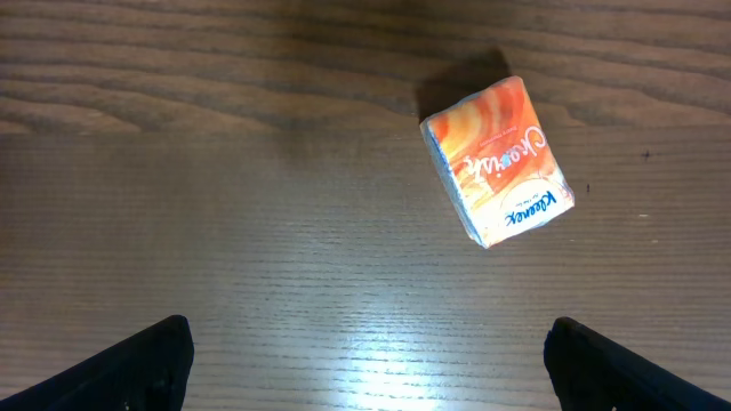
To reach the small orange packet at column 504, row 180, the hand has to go right.
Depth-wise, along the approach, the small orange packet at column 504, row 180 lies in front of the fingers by 9.8 centimetres.
